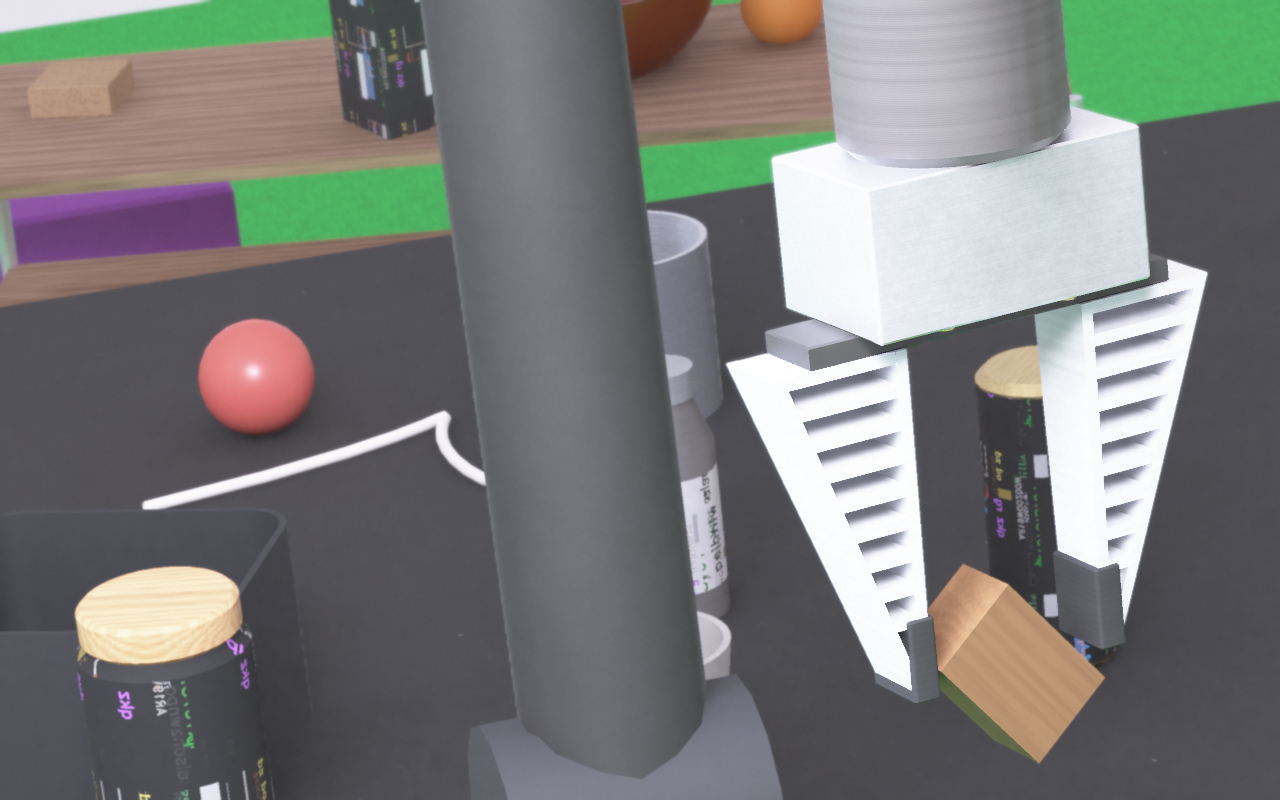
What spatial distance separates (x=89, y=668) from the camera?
1.782m

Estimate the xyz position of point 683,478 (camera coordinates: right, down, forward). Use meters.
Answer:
(0.019, 0.034, 2.051)

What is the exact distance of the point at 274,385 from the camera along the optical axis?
91.19 inches

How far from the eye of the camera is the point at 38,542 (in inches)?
80.32

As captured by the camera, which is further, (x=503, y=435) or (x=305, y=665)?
(x=305, y=665)

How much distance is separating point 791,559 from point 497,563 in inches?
20.28

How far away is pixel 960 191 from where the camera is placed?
1090 mm

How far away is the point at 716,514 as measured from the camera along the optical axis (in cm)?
206.9

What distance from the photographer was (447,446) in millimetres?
2292

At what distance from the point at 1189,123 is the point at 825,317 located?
1.583 meters

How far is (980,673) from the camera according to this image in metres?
1.137

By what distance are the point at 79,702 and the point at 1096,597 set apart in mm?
846

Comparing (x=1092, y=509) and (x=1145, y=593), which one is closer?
(x=1092, y=509)

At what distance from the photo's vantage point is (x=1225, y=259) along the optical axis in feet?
8.037

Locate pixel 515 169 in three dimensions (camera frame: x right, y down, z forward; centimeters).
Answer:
(-4.2, -7.7, 156.5)

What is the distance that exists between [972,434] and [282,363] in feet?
1.133

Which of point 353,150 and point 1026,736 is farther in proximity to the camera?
point 353,150
